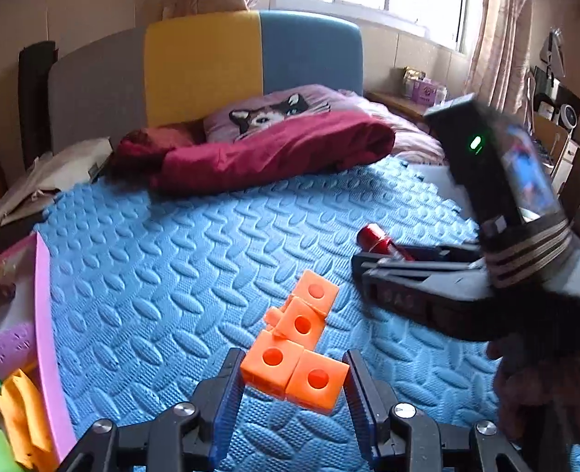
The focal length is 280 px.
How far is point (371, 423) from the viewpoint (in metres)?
0.065

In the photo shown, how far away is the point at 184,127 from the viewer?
790 millimetres

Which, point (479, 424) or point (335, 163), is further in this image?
point (335, 163)

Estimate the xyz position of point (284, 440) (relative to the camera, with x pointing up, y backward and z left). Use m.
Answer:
(-0.105, -0.119, 0.003)

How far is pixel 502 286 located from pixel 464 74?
1.826 m

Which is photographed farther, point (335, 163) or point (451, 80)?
point (451, 80)

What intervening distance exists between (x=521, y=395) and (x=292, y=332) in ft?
0.415

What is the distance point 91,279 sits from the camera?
0.666ft

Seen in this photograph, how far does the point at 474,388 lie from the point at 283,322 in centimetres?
14.8

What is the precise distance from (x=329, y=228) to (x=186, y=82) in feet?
2.602

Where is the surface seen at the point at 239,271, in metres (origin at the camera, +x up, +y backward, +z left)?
(-0.027, -0.218, 0.040)

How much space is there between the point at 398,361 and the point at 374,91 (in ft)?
4.597

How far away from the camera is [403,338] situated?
0.175 m

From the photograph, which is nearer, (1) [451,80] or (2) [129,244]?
(2) [129,244]

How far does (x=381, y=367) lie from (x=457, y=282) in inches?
3.18

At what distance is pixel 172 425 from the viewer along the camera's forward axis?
61 millimetres

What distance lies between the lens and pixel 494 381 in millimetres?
116

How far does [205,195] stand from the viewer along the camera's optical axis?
1.025ft

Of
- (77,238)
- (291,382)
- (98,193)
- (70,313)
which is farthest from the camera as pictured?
(98,193)

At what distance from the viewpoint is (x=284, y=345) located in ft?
0.346

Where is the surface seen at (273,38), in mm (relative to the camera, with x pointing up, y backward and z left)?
(671, -782, 54)

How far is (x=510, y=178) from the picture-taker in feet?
0.269

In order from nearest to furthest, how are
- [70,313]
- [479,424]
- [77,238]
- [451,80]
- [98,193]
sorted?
[479,424]
[70,313]
[77,238]
[98,193]
[451,80]
